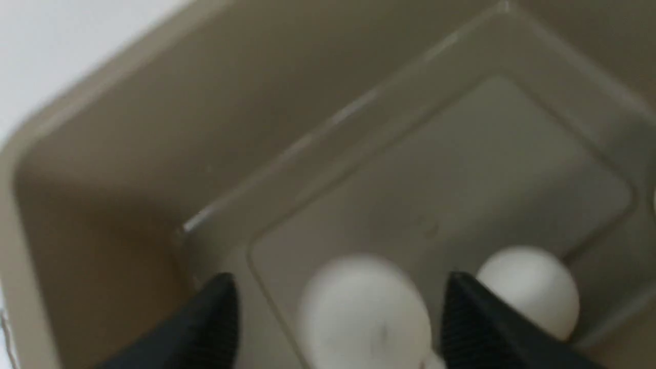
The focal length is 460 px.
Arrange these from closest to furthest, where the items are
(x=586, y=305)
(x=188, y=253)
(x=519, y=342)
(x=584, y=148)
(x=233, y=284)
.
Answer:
(x=519, y=342)
(x=233, y=284)
(x=586, y=305)
(x=584, y=148)
(x=188, y=253)

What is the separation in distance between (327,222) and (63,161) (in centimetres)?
12.6

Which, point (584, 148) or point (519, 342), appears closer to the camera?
point (519, 342)

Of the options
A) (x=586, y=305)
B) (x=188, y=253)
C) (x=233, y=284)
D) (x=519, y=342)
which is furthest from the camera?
(x=188, y=253)

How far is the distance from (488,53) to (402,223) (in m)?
0.112

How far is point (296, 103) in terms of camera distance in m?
0.255

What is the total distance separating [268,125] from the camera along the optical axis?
0.255m

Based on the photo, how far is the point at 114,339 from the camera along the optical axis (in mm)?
181

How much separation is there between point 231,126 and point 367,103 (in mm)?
79

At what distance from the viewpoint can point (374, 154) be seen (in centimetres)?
25.3

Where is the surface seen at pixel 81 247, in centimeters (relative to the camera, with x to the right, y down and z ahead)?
(-10.9, 2.5, 20.4)

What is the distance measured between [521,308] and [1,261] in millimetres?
193

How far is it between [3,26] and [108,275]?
26.6 cm

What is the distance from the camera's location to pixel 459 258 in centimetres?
22.0

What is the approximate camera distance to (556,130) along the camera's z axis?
23.5 cm

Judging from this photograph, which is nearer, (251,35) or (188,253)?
(251,35)

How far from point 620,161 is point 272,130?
0.176 meters

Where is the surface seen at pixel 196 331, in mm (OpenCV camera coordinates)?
(-25, 27, 88)

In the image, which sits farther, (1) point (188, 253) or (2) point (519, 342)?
(1) point (188, 253)

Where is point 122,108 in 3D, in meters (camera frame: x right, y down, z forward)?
(-0.091, -0.036, 0.204)

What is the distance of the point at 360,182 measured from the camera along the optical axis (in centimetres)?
24.8

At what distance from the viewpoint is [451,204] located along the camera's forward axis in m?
0.232

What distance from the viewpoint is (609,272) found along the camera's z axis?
0.667 ft
